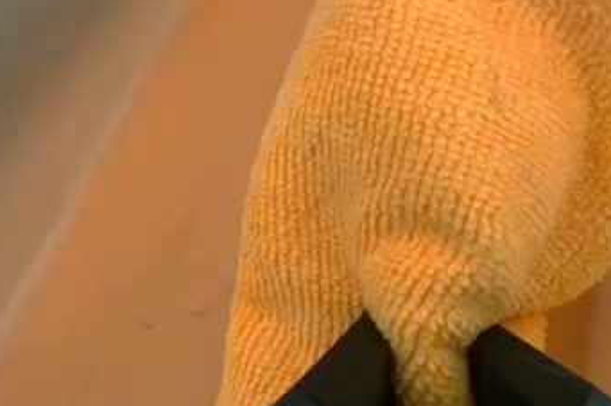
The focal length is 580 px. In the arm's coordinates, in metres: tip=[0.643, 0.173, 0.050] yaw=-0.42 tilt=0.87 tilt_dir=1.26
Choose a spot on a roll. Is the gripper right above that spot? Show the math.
Roll: pixel (420, 356)
Spot straight below the gripper: (418, 357)
Offset right in the image ≈ 0.001 m
Offset up in the image ≈ -0.006 m
Image right, in the arm's axes = (cos(yaw), sin(yaw)) = (cos(-0.42), sin(-0.42)) = (0.913, -0.408)
Image up, in the arm's axes = (-sin(yaw), cos(yaw)) = (0.408, 0.913)
Move = offset right × image right + offset up × image up = 0.001 × (0.913, -0.408) + (-0.006) × (0.408, 0.913) = (-0.002, -0.006) m
New position = tip + move = (0.643, 0.173) + (-0.002, -0.006) = (0.641, 0.167) m
Length of the move = √((-0.002)² + (-0.006)²) = 0.006 m
Lined up (within 0.02 m)? 0.006 < 0.02, so yes
